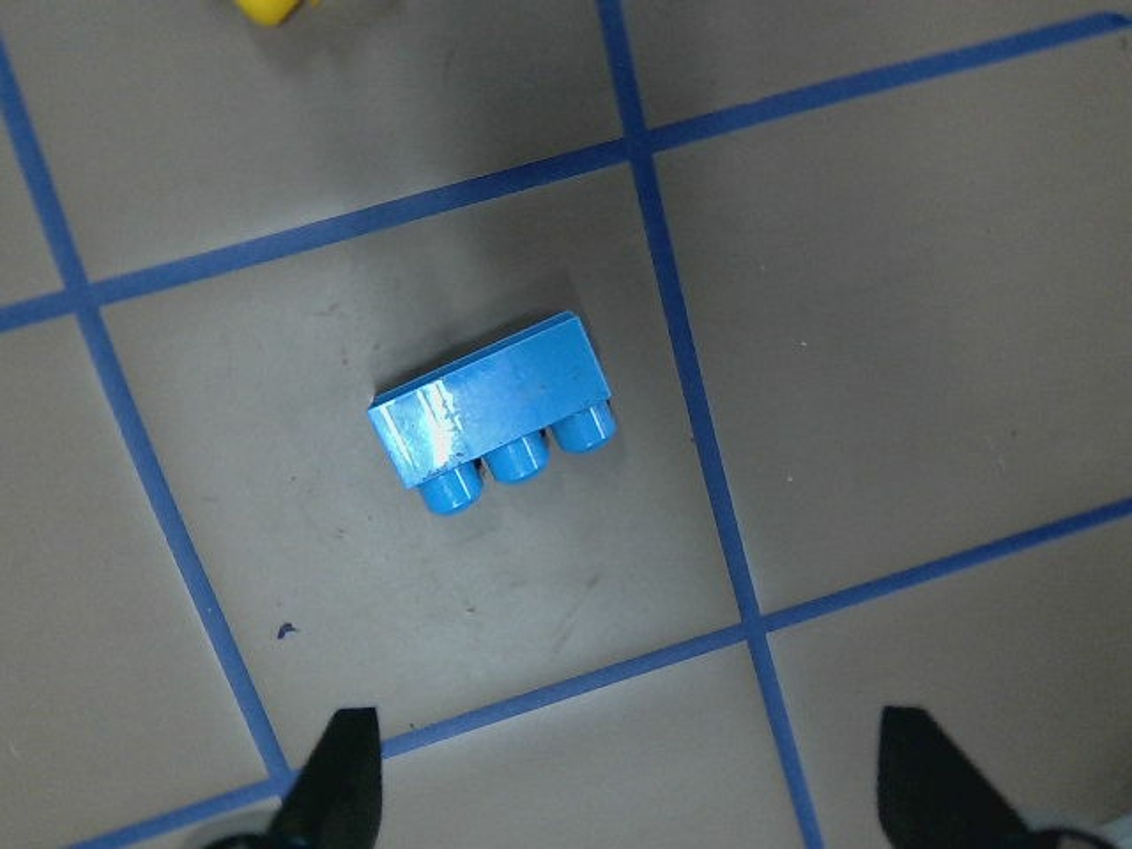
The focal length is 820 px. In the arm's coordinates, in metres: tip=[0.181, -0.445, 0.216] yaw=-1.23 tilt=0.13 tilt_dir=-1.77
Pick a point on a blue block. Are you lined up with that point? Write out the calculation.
Blue block: pixel (485, 407)
Where the gripper would land: (545, 468)
Gap right in the image ≈ -0.026 m
Gap up in the image ≈ 0.035 m
Image right, in the arm's axes = (cos(yaw), sin(yaw)) = (cos(-1.23), sin(-1.23)) = (0.334, -0.942)
Image up, in the arm's axes = (-sin(yaw), cos(yaw)) = (0.942, 0.334)
Move = gap right × image right + gap up × image up = -0.026 × (0.334, -0.942) + 0.035 × (0.942, 0.334) = (0.024, 0.036) m
Goal = tip + move = (0.181, -0.445) + (0.024, 0.036) = (0.205, -0.409) m
Length of the move = √(0.024² + 0.036²) = 0.043 m
Lined up (within 0.02 m)? 0.043 ≥ 0.02, so no
